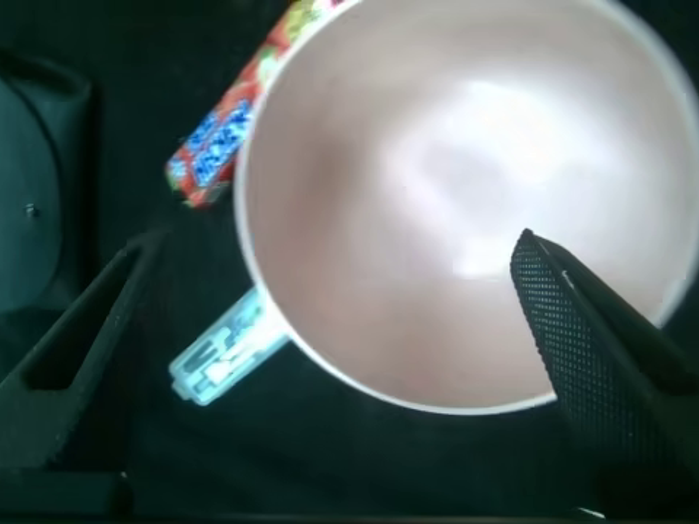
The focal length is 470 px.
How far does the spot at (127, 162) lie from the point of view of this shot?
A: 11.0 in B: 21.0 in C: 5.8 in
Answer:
A
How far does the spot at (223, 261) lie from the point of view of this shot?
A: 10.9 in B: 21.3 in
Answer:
A
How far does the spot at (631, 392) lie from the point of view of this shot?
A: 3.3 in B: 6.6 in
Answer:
A
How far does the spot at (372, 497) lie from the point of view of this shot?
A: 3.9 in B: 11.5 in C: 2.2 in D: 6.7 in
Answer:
B
